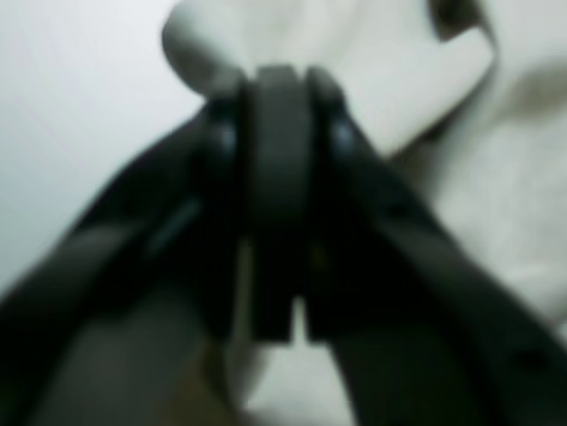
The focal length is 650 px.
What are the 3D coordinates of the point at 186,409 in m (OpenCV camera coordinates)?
(-0.029, 0.057, 0.197)

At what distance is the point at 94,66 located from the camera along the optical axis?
0.205 metres

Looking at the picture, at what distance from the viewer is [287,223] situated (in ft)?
0.333

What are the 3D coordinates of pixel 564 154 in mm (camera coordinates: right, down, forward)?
(105, -22, 246)

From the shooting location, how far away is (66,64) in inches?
7.99

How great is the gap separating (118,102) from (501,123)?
13.6 centimetres

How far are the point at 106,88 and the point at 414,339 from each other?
158mm

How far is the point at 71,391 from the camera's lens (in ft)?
0.207

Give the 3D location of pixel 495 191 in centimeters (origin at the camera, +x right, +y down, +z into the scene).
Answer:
(7.4, -0.8, 23.3)

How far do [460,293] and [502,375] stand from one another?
0.039 feet

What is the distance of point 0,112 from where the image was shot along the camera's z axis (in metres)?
0.195

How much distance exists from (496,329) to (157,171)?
1.97 inches

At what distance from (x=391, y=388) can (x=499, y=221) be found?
0.526ft

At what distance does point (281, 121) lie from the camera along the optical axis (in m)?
0.103

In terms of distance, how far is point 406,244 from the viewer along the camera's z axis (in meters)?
0.080

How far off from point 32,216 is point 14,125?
0.029 meters

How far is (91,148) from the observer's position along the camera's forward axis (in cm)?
20.2

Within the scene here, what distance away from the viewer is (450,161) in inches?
8.91
